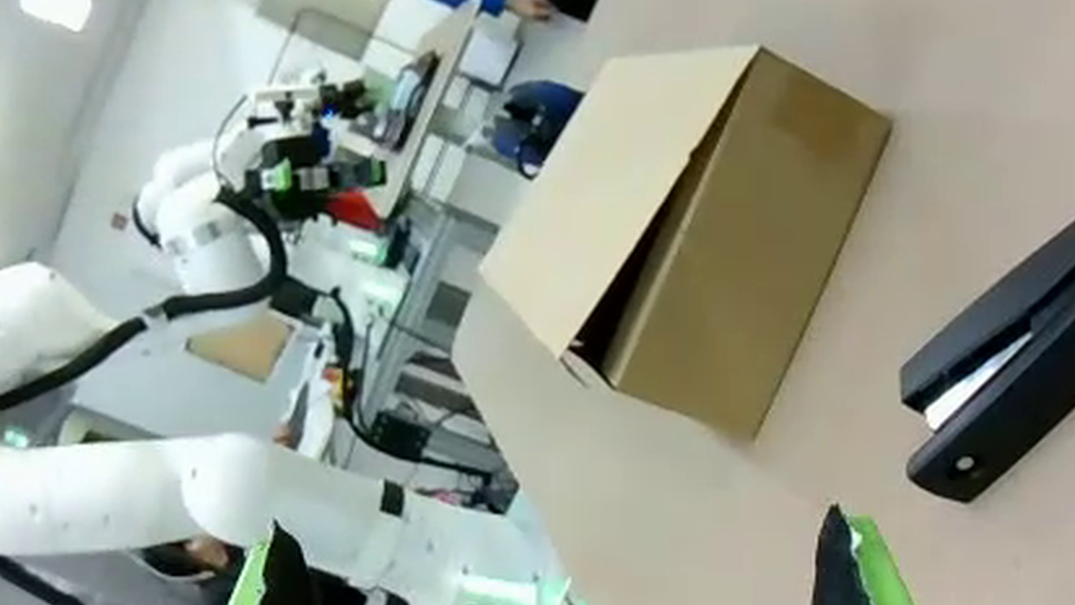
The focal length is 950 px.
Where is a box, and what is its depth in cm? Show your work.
Location: (689, 229)
Endpoints: (602, 386), (761, 48)
Apparent size = sqrt((761 - 602)^2 + (386 - 48)^2) = 374 px
True size ≈ 18.1 cm
Distance from the camera = focal length * true size / apparent size = 950 * 18.1 / 374 = 46.0 cm
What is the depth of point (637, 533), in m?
0.555
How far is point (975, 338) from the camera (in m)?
0.318
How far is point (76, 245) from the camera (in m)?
5.909
